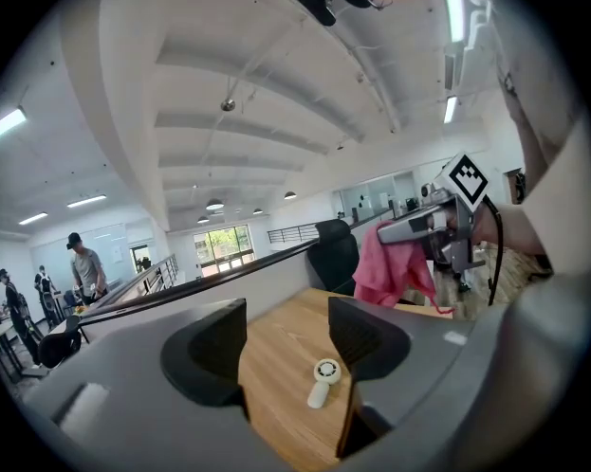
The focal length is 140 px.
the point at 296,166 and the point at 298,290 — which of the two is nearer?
the point at 298,290

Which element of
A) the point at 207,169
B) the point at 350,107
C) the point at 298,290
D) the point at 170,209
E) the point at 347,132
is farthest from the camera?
the point at 170,209

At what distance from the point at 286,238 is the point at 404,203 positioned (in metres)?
4.908

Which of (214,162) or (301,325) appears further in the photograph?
(214,162)

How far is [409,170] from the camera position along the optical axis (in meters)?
3.819

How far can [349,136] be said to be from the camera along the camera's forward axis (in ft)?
12.066

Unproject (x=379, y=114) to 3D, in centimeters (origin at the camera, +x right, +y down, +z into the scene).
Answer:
(234.5, -330.7, 286.8)

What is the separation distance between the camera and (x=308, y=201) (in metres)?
5.957

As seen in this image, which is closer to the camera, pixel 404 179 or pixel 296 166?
pixel 404 179

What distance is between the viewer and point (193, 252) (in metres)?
5.403

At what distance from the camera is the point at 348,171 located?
4923 mm

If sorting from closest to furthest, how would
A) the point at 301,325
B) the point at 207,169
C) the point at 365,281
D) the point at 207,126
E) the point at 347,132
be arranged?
the point at 365,281
the point at 301,325
the point at 207,126
the point at 347,132
the point at 207,169

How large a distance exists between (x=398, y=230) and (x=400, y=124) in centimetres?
550.0

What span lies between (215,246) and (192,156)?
361.5cm

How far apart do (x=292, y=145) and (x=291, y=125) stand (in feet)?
2.400

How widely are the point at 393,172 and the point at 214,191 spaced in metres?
6.806

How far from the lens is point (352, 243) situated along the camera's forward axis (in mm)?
1193

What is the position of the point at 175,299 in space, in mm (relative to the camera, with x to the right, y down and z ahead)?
(-506, 274, 473)

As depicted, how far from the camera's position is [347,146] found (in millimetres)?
4624

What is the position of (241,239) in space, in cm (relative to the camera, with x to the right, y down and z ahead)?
(-239.4, 15.4, 609.8)

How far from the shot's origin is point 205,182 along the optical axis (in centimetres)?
461.0

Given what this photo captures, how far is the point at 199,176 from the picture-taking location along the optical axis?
426.6 cm

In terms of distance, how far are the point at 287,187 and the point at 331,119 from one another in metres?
3.818
